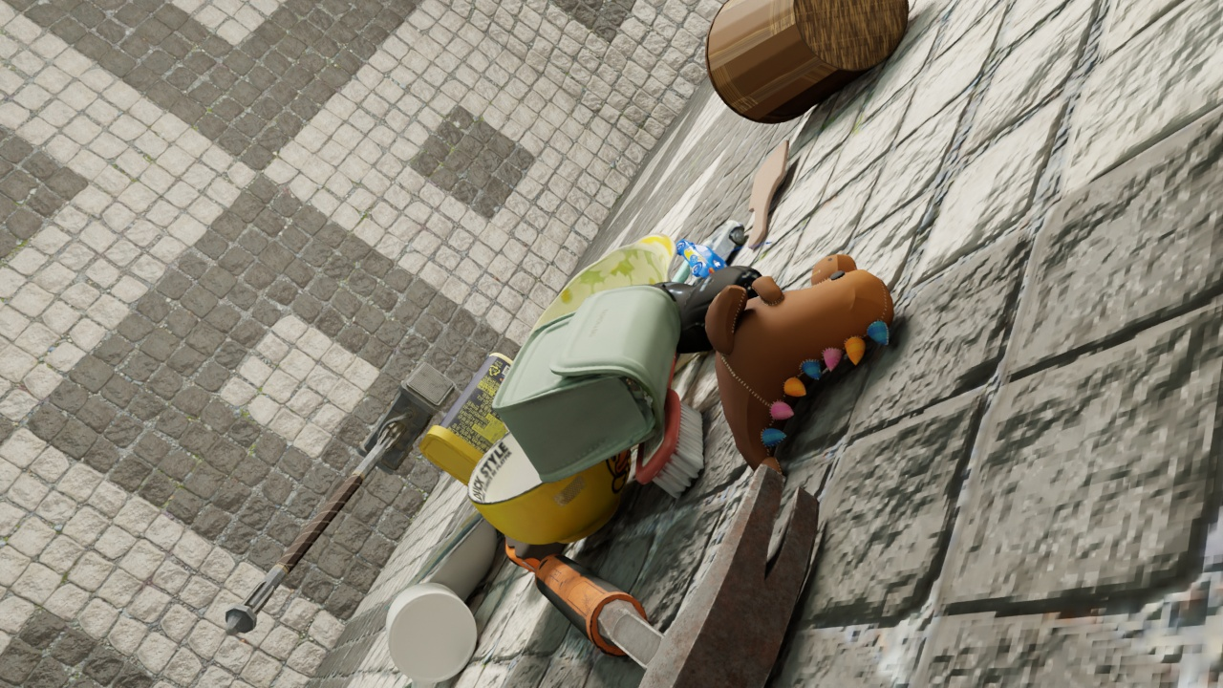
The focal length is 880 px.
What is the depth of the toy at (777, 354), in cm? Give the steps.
Edges: (881, 279), (743, 459)
True span ~ 10.3 cm
Span in the image = sqrt((881 - 743)**2 + (459 - 279)**2) = 227 px
Depth = focal length * true span / span in the image = 880 * 10.3 / 227 = 39.9 cm
